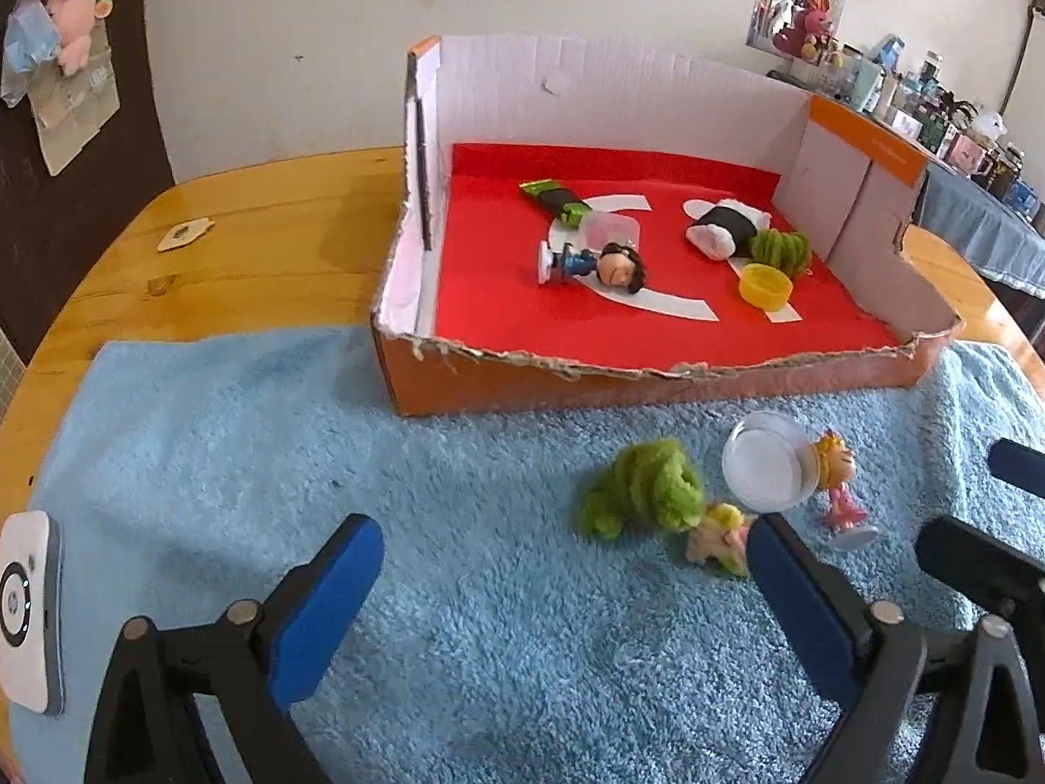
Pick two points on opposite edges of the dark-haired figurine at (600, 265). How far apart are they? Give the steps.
Actual span: about 5.1 cm
Edge pixels: (539, 259), (645, 270)
Span in the image = sqrt((645 - 539)^2 + (270 - 259)^2) = 107 px
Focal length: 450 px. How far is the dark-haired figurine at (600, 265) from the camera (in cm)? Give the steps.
Depth = focal length * actual span / span in the image = 450 * 5.1 / 107 = 21.4 cm
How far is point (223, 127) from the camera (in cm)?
85.8
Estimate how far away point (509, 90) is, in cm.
24.3
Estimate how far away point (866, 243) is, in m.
0.239
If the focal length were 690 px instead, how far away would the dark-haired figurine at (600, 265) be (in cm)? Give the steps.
Depth = focal length * actual span / span in the image = 690 * 5.1 / 107 = 32.9 cm
